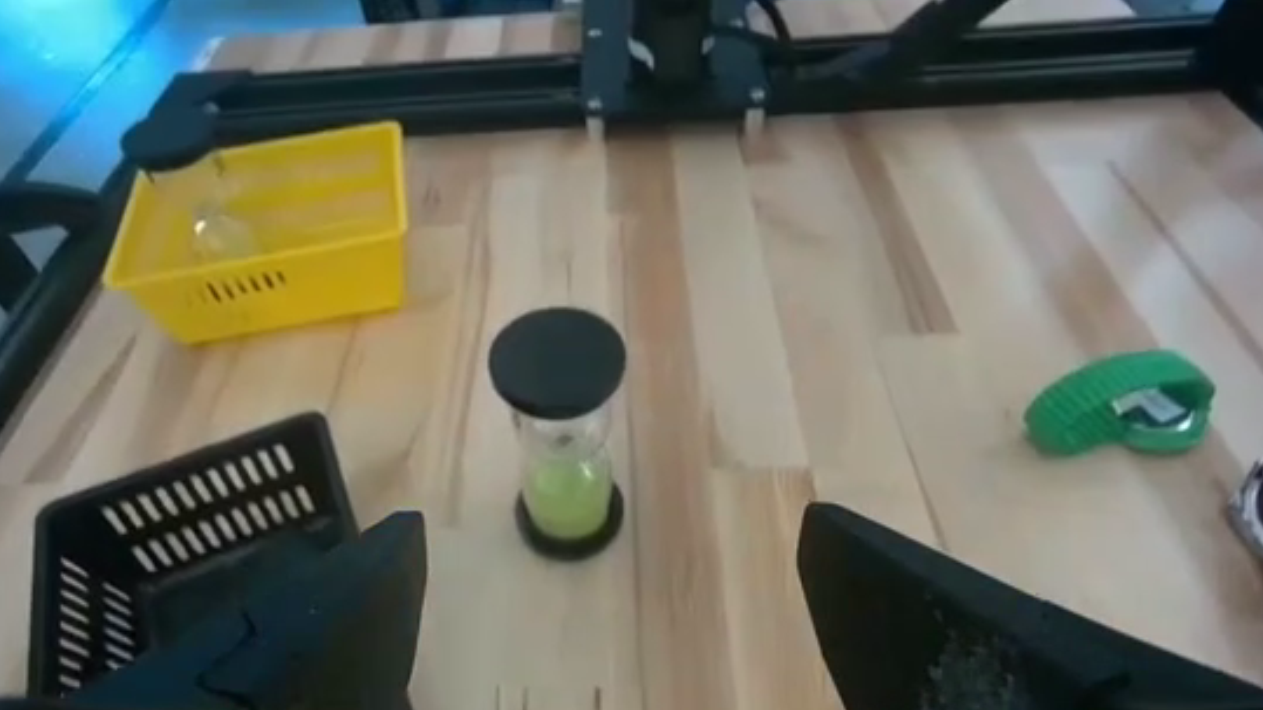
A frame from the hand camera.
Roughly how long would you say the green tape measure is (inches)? About 3.0 in.
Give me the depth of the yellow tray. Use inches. About 18.2 in.
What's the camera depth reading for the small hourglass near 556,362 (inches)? About 10.0 in.
